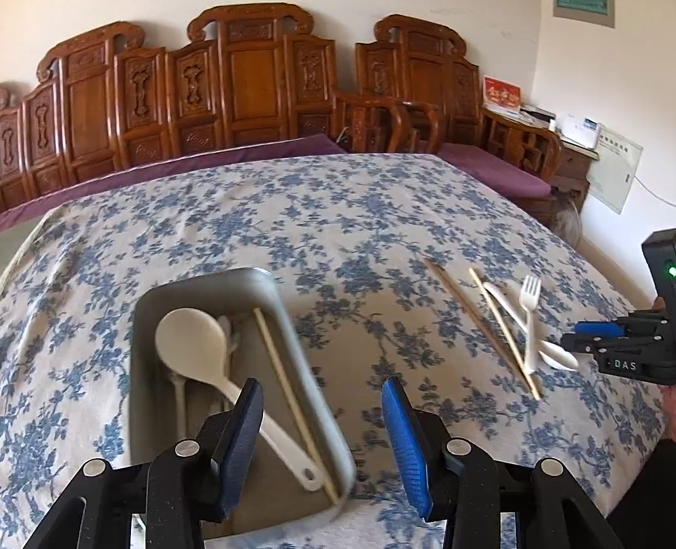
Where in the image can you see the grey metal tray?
(254,478)

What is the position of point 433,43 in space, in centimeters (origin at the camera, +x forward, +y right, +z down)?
(125.2, 47.4, -114.6)

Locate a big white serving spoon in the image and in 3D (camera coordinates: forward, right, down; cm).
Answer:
[198,347], at (22.8, -10.7, 5.5)

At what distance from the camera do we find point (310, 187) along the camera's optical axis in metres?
0.56

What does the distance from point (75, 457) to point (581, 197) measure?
2149 mm

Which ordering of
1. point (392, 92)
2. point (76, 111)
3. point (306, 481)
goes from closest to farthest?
point (306, 481), point (76, 111), point (392, 92)

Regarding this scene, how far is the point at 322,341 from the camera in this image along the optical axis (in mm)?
284

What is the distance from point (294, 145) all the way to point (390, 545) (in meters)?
1.22

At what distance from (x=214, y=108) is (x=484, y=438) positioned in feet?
4.40

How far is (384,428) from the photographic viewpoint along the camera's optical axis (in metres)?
0.22

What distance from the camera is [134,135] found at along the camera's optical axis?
3.371ft

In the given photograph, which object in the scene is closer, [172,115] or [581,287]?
[581,287]

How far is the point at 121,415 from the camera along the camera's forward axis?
0.20m

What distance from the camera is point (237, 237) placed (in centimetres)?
40.9

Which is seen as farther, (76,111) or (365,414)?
(76,111)

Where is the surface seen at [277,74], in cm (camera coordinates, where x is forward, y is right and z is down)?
(113.6, -23.5, -82.7)

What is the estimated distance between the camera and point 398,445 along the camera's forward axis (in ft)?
0.29

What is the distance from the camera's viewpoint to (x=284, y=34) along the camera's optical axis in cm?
106.4

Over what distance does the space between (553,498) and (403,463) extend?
0.152ft
